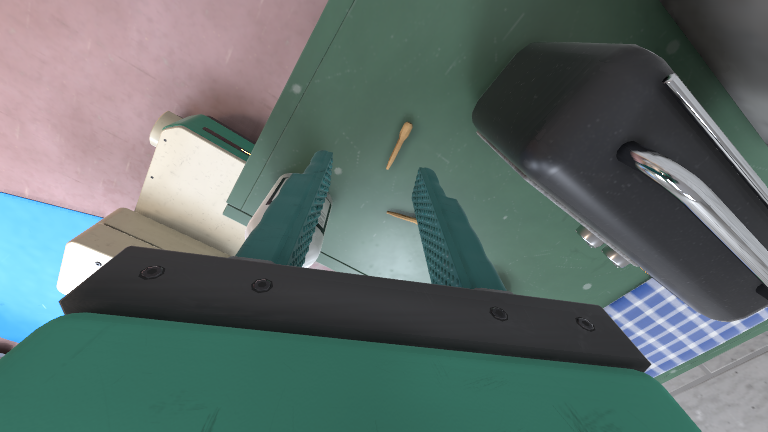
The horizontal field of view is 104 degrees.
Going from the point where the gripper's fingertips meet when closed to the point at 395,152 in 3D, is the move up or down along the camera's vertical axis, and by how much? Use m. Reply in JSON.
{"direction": "up", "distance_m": 0.039}

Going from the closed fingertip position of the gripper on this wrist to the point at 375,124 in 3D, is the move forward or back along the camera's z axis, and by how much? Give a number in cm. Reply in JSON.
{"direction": "forward", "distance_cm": 10.1}

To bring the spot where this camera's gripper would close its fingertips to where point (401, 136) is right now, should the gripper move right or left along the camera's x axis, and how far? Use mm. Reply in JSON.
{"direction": "right", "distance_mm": 25}

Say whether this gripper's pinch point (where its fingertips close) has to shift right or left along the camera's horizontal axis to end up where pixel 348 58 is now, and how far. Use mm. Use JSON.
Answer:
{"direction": "left", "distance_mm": 26}

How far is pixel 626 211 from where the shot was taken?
7.28 inches

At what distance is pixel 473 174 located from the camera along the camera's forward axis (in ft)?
1.109

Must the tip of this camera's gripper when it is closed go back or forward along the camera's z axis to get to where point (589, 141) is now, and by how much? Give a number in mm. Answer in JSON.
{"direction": "back", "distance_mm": 44}

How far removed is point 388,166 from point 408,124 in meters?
0.050

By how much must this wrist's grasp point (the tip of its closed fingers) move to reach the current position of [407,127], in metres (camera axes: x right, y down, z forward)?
(0.030, -0.061, 0.093)

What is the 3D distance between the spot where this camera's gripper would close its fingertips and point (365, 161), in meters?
0.126

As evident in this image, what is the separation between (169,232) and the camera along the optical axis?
102.4 centimetres

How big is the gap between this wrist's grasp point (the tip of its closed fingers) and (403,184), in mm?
139

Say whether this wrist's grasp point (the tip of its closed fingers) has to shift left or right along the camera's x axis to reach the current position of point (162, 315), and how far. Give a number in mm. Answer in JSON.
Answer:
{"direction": "left", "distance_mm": 37}

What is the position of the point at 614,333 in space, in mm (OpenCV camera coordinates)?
(60, 30, 78)

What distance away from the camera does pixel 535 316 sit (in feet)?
0.257

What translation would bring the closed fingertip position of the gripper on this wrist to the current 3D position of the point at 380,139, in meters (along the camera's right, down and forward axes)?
(0.003, -0.053, 0.109)

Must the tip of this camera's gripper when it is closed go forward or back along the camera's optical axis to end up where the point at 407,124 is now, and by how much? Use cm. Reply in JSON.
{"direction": "forward", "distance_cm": 9.3}

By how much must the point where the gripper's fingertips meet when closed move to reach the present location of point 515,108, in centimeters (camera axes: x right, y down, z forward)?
(9.7, -4.7, 0.1)
